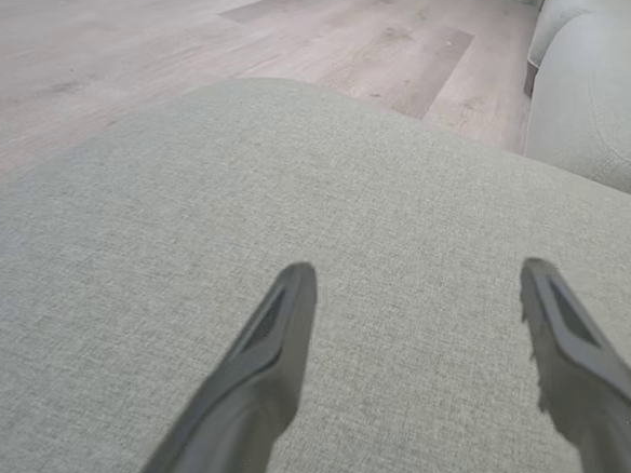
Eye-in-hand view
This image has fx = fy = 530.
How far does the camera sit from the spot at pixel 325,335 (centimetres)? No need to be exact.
24 cm

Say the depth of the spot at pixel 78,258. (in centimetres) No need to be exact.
26 cm

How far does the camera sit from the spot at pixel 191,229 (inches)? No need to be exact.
11 in

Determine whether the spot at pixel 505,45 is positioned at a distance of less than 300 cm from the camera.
yep

